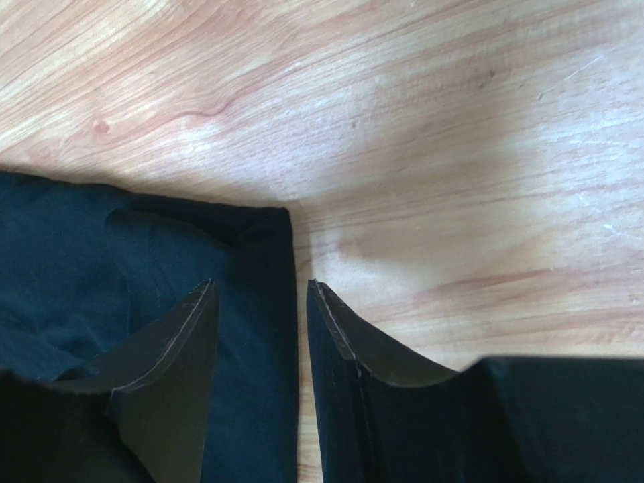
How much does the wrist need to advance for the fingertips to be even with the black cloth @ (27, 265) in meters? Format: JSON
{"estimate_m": 0.060}
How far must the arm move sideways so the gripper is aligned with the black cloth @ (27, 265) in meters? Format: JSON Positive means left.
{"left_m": 0.131}
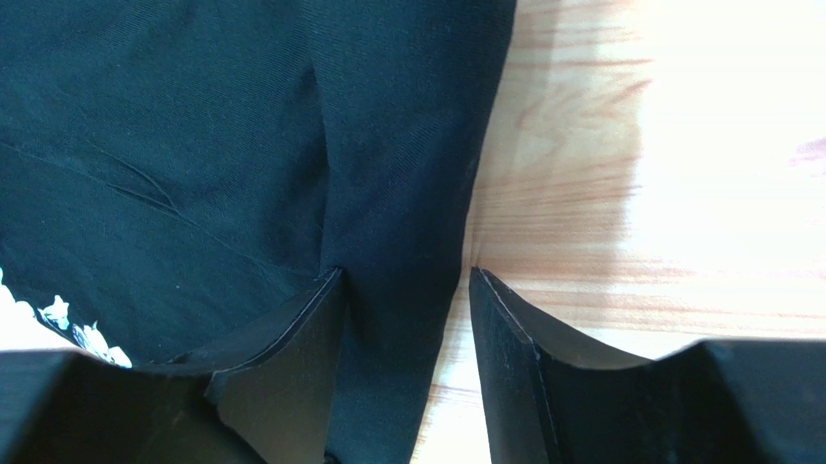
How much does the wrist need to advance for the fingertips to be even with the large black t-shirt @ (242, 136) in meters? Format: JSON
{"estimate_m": 0.047}
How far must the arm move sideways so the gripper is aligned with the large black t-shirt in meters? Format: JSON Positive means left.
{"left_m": 0.063}
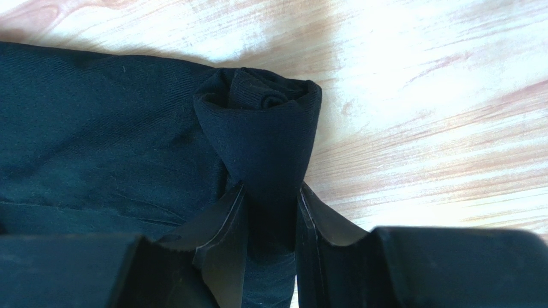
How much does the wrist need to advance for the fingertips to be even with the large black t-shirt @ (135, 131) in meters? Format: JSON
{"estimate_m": 0.025}
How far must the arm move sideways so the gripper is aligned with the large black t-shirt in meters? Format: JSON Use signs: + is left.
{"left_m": 0.075}
